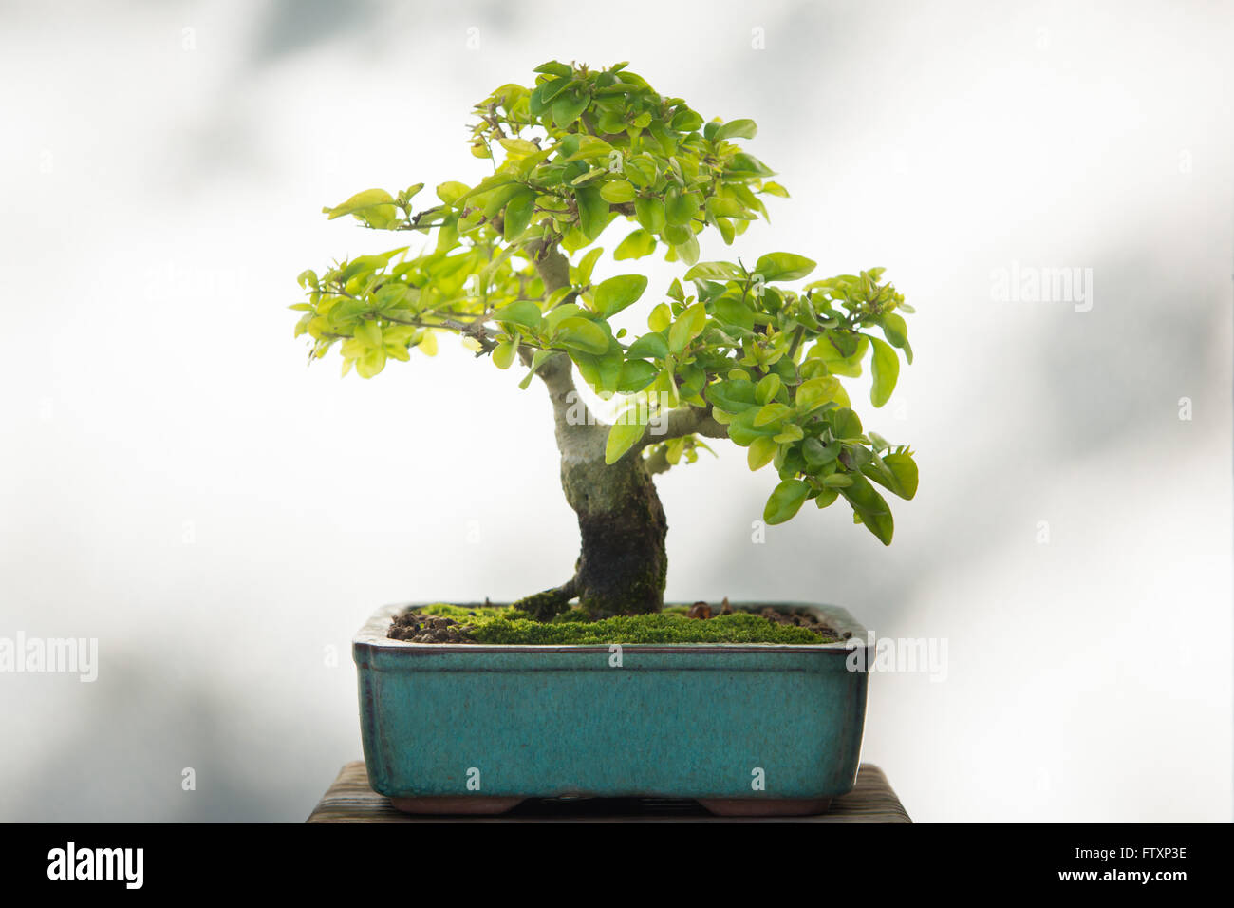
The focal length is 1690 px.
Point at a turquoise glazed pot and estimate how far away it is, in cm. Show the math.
Pixel: (612, 722)
Opposite edges: (361, 722), (864, 722)
Size in pixels = 864 - 361 = 503 px
Real size ≈ 19.4 cm
Distance from the camera = focal length * real size / size in pixels = 1690 * 19.4 / 503 = 65.2 cm
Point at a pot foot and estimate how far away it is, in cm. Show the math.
Pixel: (456, 805)
Opposite edges: (390, 802), (521, 802)
Size in pixels = 521 - 390 = 131 px
Real size ≈ 5.1 cm
Distance from the camera = focal length * real size / size in pixels = 1690 * 5.1 / 131 = 65.8 cm
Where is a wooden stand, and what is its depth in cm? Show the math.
Pixel: (604, 809)
Opposite edges: (317, 804), (900, 804)
Size in pixels = 900 - 317 = 583 px
Real size ≈ 23.4 cm
Distance from the camera = focal length * real size / size in pixels = 1690 * 23.4 / 583 = 67.8 cm
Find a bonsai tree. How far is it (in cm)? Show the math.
Pixel: (569, 317)
Opposite edges: (371, 189), (909, 496)
Size in pixels = sqrt((909 - 371)^2 + (496 - 189)^2) = 619 px
Real size ≈ 24.8 cm
Distance from the camera = focal length * real size / size in pixels = 1690 * 24.8 / 619 = 67.7 cm
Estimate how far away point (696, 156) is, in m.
0.69
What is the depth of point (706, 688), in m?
0.65
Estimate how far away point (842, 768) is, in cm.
65.4
